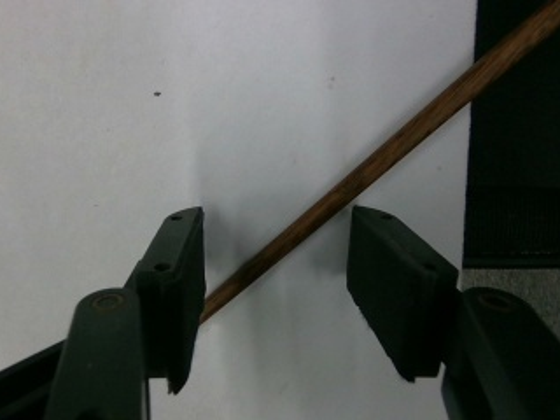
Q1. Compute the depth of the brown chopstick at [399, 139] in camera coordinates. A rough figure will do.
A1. 10 cm

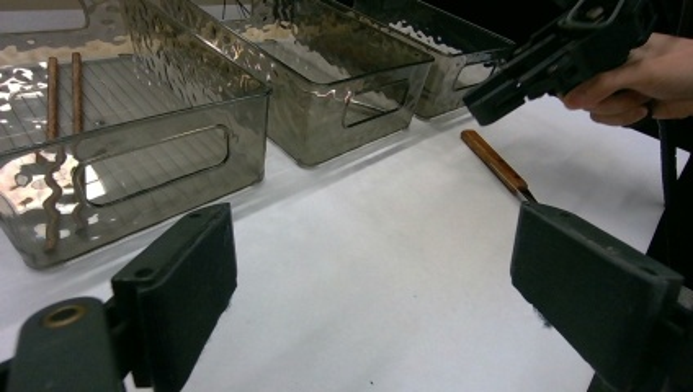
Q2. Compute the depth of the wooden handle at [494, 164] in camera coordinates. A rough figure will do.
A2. 34 cm

